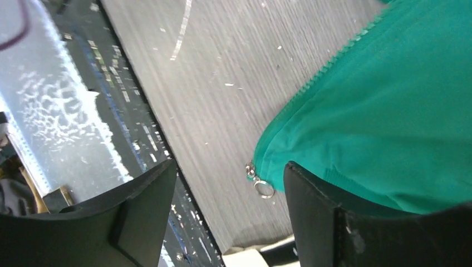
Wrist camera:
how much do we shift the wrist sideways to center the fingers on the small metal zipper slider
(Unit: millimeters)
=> right by 30
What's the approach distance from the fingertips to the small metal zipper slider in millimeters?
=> 36
